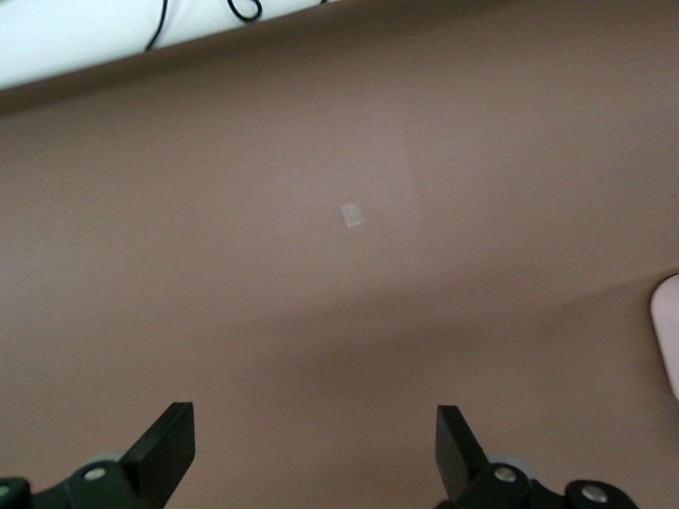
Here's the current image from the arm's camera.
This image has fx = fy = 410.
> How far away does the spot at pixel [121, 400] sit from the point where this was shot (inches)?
22.9 inches
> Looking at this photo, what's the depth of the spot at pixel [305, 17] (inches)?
20.5 inches
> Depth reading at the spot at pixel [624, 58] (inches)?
19.8 inches
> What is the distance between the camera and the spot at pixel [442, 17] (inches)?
20.1 inches
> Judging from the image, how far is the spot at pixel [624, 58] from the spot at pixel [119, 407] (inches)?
32.0 inches
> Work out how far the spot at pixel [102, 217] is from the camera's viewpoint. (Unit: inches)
22.1 inches
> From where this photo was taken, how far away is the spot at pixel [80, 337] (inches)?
22.7 inches
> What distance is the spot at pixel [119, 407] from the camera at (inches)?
22.9 inches
